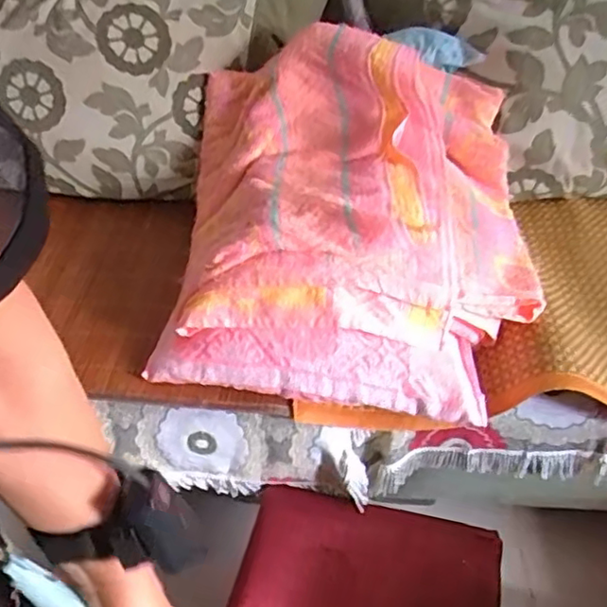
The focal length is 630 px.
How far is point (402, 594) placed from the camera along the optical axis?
0.792 m

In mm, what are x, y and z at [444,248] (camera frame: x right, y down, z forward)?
(174, -68, 780)

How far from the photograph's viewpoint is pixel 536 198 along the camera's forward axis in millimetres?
1040

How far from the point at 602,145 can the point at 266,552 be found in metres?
0.791

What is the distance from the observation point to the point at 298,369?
76.5 centimetres

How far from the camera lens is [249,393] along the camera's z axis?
79.8 centimetres

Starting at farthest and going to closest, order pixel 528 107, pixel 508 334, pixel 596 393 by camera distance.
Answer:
pixel 528 107 > pixel 508 334 > pixel 596 393

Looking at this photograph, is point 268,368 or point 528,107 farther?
point 528,107

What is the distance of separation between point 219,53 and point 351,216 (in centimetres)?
39.0

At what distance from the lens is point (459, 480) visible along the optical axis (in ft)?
3.502

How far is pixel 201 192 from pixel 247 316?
13.17 inches

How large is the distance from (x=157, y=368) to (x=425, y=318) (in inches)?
13.64

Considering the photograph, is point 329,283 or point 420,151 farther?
point 420,151

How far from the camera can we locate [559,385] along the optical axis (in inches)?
29.90

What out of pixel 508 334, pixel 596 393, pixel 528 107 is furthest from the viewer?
pixel 528 107

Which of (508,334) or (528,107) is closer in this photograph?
(508,334)

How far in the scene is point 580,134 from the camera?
98.2 cm

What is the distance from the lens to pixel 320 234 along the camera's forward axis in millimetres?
770

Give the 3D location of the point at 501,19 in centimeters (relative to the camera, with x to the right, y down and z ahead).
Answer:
(31.1, -44.6, 100.3)

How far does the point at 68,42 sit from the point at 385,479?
81.7cm

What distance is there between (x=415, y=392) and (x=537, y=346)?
187 mm

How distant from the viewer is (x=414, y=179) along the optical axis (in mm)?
847

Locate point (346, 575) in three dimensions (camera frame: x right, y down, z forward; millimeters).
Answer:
(56, 351, 807)
